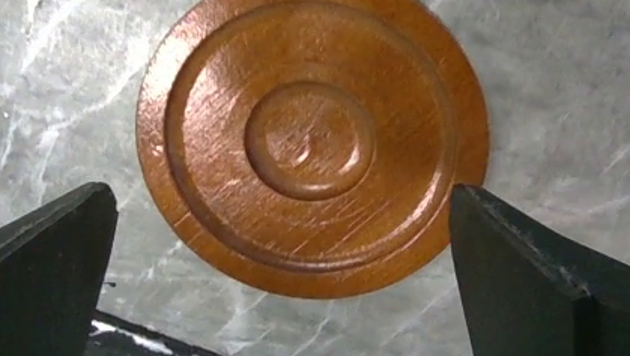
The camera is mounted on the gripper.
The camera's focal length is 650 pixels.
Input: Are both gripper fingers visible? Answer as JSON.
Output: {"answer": "yes"}
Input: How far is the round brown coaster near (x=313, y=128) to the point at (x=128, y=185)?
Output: 7.0 cm
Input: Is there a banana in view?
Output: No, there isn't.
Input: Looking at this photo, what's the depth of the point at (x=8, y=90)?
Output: 21.5 cm
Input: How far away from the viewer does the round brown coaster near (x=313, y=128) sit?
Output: 20.5 cm
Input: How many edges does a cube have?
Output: Twelve edges
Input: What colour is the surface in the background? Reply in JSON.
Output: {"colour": "grey"}
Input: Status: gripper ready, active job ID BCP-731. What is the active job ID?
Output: The active job ID is BCP-731.
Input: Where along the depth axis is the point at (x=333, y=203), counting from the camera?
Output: 21.4 cm
